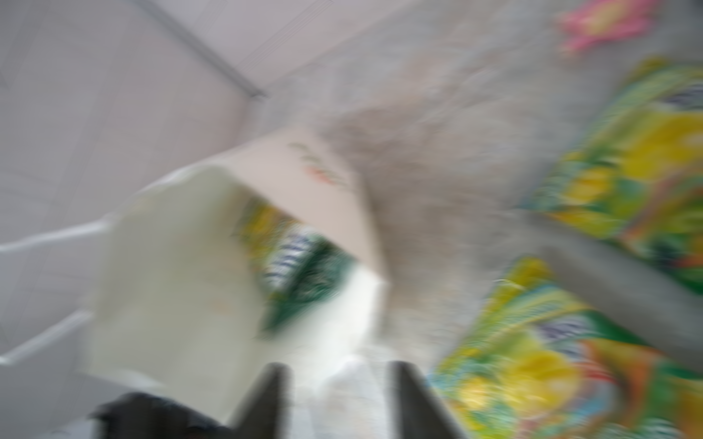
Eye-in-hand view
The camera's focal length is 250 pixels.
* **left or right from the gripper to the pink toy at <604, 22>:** Right.
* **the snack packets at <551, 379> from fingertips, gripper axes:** Right by 0.146 m, down by 0.069 m, forward by 0.045 m.
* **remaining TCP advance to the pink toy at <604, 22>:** 0.199 m.
